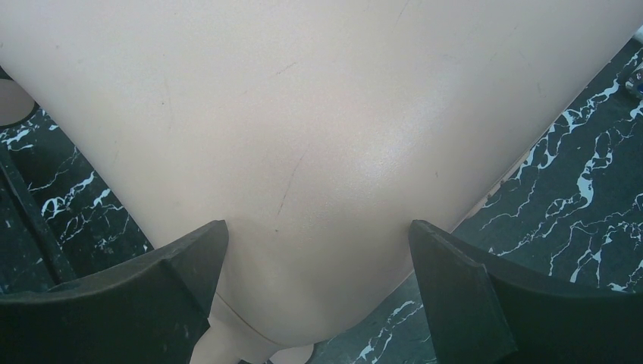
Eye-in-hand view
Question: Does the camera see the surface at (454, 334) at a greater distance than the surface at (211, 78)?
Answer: No.

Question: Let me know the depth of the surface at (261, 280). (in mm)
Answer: Approximately 155 mm.

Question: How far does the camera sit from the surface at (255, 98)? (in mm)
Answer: Approximately 162 mm.

